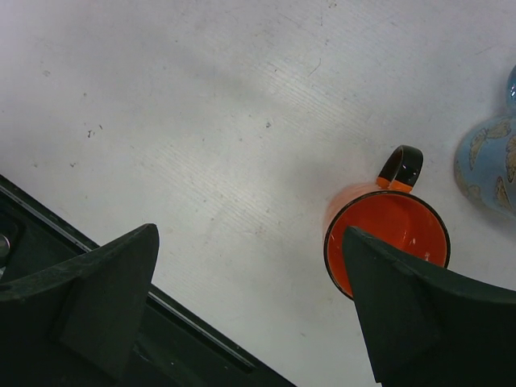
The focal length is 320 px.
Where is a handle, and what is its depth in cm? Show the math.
Pixel: (398, 175)
Edges: (391, 189), (414, 148)
Span in the image = sqrt((414 - 391)**2 + (189 - 148)**2) = 47 px
Real span ~ 3.4 cm
Depth = focal length * real span / span in the image = 320 * 3.4 / 47 = 23.1 cm
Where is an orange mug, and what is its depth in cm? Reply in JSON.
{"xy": [384, 209], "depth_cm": 29.9}
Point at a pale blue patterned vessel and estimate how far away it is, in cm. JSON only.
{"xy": [486, 152], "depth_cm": 23.3}
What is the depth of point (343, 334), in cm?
32.9
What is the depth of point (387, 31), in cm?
28.2
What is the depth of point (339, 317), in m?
0.327
